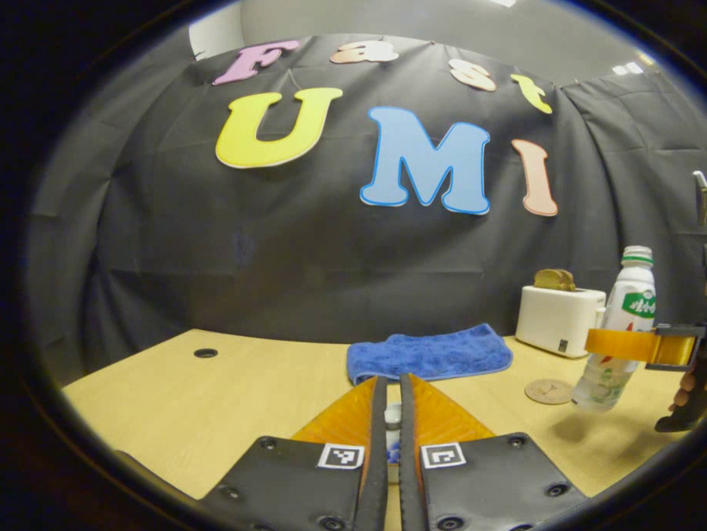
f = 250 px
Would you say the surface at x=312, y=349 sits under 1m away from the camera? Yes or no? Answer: Yes
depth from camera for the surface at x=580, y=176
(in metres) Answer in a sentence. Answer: Relative to the camera, the surface at x=580, y=176 sits at a depth of 0.593m.
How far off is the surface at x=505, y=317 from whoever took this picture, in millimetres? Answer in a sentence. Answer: From the viewpoint of this photo, the surface at x=505, y=317 is 592mm away.
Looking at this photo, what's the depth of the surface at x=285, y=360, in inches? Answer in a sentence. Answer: The surface at x=285, y=360 sits 18.8in from the camera.
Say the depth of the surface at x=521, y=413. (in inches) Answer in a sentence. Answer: In this image, the depth of the surface at x=521, y=413 is roughly 8.9in.
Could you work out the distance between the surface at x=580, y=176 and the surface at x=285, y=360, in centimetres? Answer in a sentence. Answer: Measured in 3D, the distance from the surface at x=580, y=176 to the surface at x=285, y=360 is 118.6cm.
